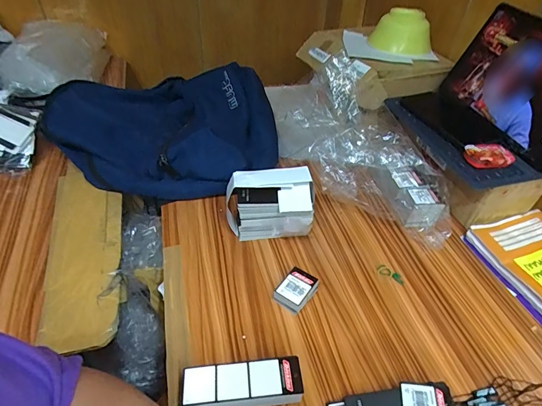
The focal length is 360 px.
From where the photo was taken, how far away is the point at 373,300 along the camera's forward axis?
0.50 meters

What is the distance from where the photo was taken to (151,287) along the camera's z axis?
22.58 inches

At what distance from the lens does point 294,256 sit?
54.6 centimetres

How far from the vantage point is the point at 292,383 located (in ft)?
1.20

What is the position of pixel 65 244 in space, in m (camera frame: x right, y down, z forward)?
(-0.312, 0.064, 0.549)

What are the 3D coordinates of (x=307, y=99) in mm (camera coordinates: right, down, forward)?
(65, -182, 636)

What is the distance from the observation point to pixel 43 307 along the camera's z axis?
0.47 meters

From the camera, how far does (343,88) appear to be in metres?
0.56

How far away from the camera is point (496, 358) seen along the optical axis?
442mm

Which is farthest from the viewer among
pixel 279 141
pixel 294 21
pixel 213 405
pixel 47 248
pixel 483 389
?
pixel 294 21

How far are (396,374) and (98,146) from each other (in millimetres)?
582

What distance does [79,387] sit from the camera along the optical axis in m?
0.30

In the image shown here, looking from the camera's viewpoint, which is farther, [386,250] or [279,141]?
[279,141]

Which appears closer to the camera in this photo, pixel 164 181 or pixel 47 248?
pixel 47 248

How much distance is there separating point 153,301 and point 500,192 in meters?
0.56

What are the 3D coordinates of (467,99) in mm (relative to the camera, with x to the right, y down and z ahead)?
(355, -187, 653)

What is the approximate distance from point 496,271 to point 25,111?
0.86 meters

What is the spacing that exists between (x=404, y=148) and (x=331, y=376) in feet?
1.15

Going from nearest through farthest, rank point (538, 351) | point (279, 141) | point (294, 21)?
1. point (538, 351)
2. point (279, 141)
3. point (294, 21)

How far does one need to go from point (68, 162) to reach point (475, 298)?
0.71 metres

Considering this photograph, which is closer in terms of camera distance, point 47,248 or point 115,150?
point 47,248

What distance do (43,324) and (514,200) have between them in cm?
69.8

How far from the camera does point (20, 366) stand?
263mm
